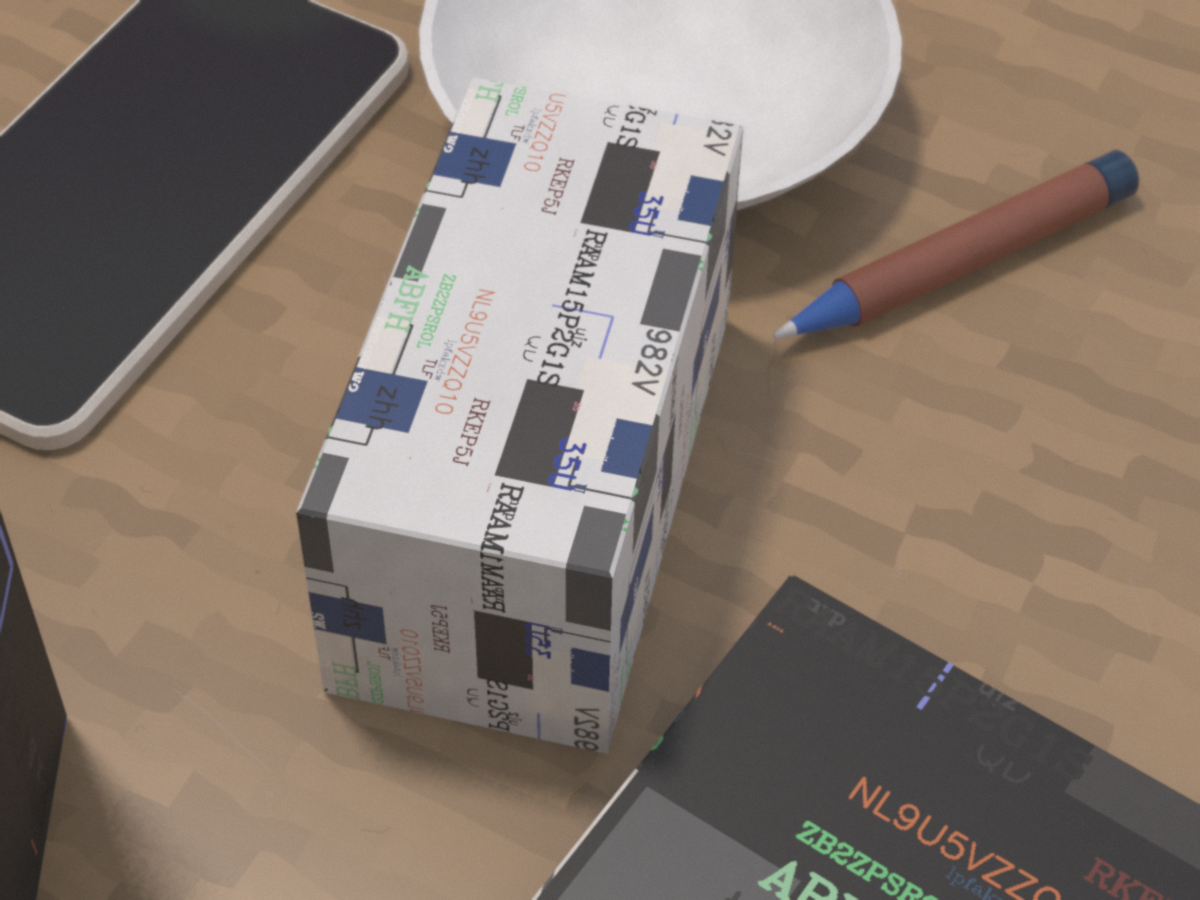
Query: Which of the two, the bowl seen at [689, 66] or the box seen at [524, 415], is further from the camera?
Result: The bowl is the more distant one.
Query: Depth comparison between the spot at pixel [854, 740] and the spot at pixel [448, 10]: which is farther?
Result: I think the spot at pixel [448, 10].
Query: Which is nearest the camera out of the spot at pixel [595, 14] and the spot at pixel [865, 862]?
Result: The spot at pixel [865, 862] is nearer the lens.
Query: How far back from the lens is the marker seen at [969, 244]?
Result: Its depth is about 57.4 cm.
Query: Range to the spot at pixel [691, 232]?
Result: I'd say 49.9 cm.
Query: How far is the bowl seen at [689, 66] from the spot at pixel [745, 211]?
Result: Roughly 5.1 cm.
